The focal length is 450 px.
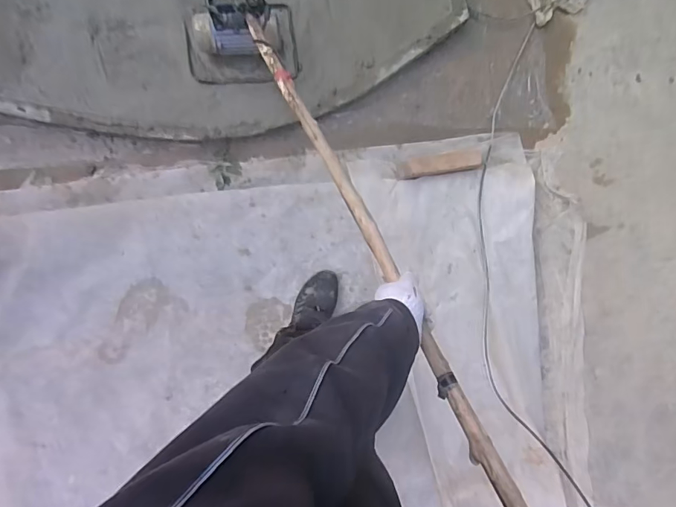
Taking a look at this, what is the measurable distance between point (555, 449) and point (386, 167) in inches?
40.24

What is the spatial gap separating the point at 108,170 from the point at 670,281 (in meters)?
1.712

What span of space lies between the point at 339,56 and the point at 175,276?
73.2cm

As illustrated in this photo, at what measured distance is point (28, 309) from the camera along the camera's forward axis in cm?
125.1

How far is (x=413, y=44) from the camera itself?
1.204 metres

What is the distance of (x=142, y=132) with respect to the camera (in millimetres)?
1239

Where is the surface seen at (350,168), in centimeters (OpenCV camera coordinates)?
(4.4, -24.0, 128.2)

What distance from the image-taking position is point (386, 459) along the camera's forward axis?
47.56 inches

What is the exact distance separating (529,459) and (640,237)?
2.568 ft

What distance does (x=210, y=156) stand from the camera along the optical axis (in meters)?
1.288

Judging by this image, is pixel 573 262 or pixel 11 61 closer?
pixel 11 61

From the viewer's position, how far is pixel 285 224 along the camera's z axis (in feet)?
4.168

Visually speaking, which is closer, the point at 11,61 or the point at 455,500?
the point at 11,61

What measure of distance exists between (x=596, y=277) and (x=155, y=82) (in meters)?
1.373

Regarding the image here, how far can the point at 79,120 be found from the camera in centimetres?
123.1

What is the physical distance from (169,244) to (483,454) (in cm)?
99.2

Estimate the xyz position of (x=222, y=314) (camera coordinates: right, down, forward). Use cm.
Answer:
(-30.6, 16.9, 130.6)

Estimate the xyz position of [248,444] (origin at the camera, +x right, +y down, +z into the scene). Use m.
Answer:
(-0.054, 0.121, 0.295)

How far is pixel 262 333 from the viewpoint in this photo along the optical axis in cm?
129.2

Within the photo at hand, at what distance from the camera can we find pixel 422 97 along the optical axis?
50.11 inches

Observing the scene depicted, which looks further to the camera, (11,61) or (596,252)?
(596,252)
